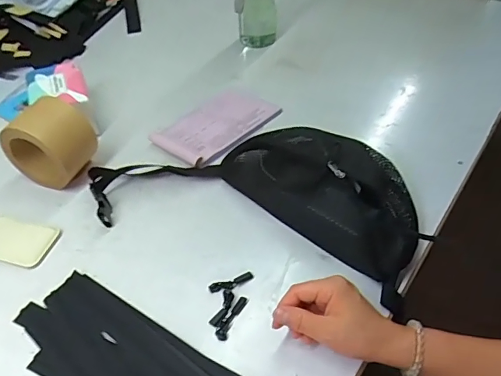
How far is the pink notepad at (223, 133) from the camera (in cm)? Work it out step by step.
Endpoints: (149, 138), (280, 109)
True size ≈ 21.9 cm
Apparent size = √((280 - 149)² + (138 - 109)²) = 134 px
Focal length ≈ 450 px
Distance from the camera = focal length · true size / apparent size = 450 · 21.9 / 134 = 73.5 cm
